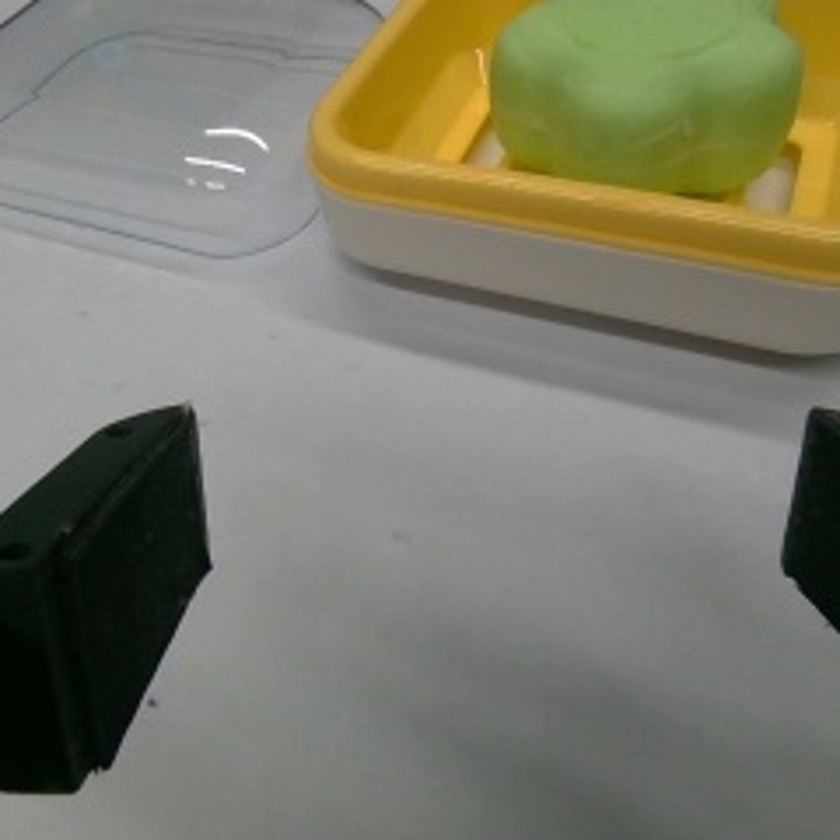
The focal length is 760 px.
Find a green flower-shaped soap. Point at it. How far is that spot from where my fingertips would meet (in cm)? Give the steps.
Where the fingertips would meet: at (488, 478), depth ≈ 11.2 cm
Green flower-shaped soap: at (649, 92), depth ≈ 14.6 cm
Forward = object depth - fingertip depth = 14.6 - 11.2 = 3.4 cm
Right of the fingertips ≈ 3.4 cm
Down from the fingertips ≈ -7.2 cm
Total distance = √(forward² + right² + down²) = √(3.4² + 3.4² + (-7.2)²) = 8.7 cm
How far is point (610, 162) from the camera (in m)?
0.152
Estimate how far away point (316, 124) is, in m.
0.167
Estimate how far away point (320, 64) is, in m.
0.250
